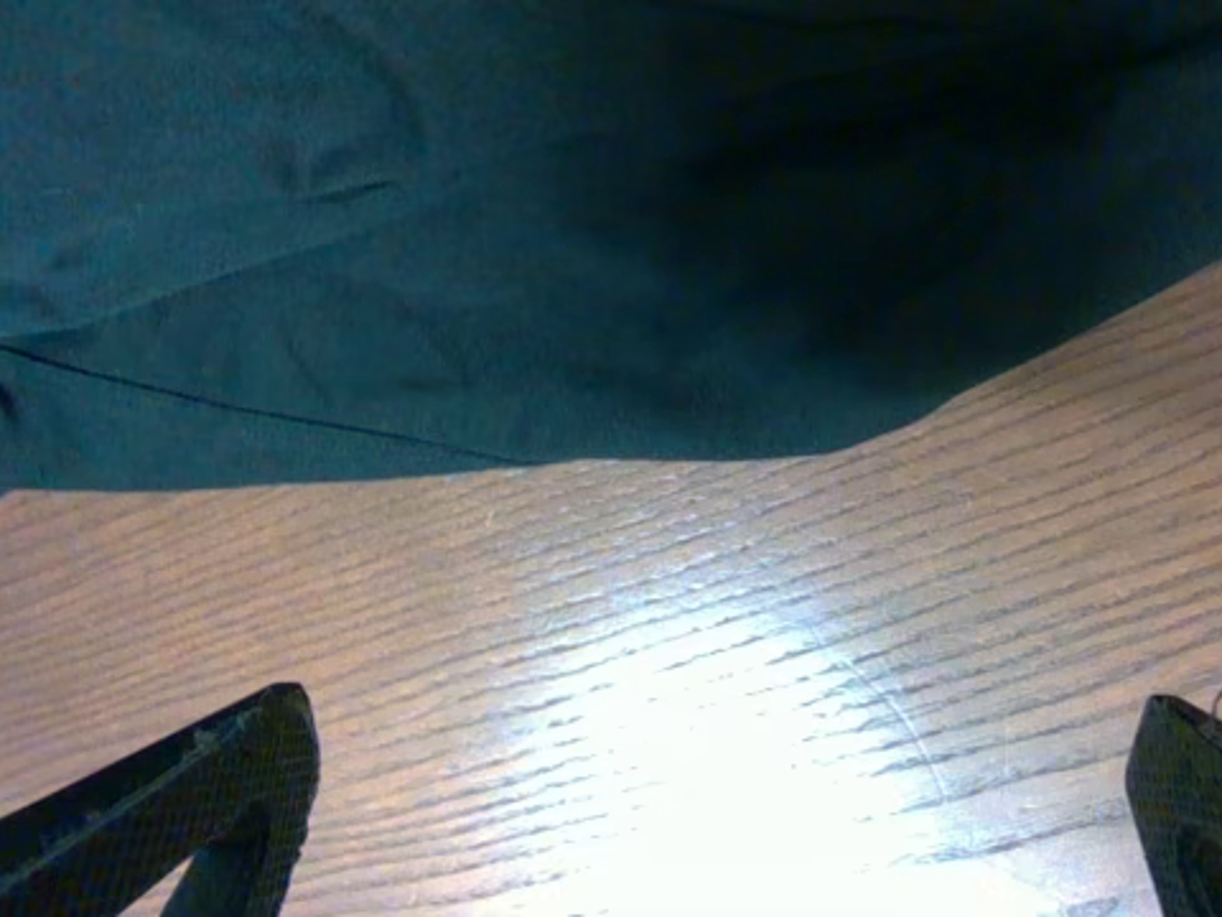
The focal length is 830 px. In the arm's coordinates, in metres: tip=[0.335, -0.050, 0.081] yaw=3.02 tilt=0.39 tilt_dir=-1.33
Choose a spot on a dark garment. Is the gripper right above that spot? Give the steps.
Dark garment: at (370, 238)
Where the gripper would land: (785, 583)
Offset right in the image: about -0.097 m
Offset up in the image: about 0.079 m
Image right, in the arm's axes = (cos(yaw), sin(yaw)) = (cos(3.02), sin(3.02)) = (-0.993, 0.121)
Image up, in the arm's axes = (-sin(yaw), cos(yaw)) = (-0.121, -0.993)
Move = offset right * image right + offset up * image up = -0.097 * (-0.993, 0.121) + 0.079 * (-0.121, -0.993) = (0.087, -0.090) m
Target = tip + move = (0.335, -0.050) + (0.087, -0.090) = (0.422, -0.140) m
Distance to move = sqrt(0.087^2 + (-0.090)^2) = 0.125 m
Lined up (within 0.02 m)? 0.125 >= 0.02, so no
